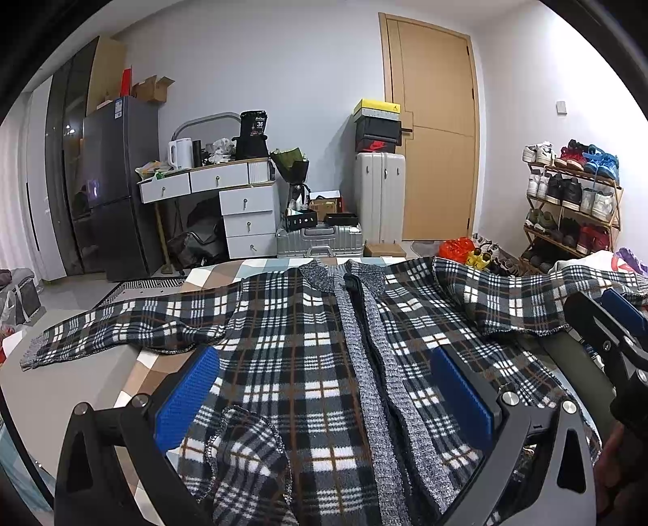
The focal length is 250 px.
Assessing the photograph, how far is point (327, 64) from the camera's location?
127.2 centimetres

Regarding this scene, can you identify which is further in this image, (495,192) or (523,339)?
(495,192)

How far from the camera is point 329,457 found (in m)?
0.191

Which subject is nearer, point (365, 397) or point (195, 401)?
point (195, 401)

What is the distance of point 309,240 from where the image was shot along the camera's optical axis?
47.07 inches

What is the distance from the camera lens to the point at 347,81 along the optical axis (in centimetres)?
134.5

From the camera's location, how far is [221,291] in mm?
436

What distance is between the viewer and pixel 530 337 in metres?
0.281

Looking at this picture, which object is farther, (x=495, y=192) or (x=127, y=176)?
(x=495, y=192)

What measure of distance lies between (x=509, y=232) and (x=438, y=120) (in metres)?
1.007

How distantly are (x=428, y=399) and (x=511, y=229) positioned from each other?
183.2cm

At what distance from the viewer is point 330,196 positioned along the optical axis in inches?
58.00

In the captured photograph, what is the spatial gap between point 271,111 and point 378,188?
36.75 inches

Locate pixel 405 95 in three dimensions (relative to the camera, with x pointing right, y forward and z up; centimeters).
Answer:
(58.3, 140.5, 132.8)

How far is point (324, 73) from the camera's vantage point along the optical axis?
1305 millimetres

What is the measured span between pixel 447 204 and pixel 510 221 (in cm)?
56.1

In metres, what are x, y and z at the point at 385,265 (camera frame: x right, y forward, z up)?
(0.129, 0.534, 0.024)
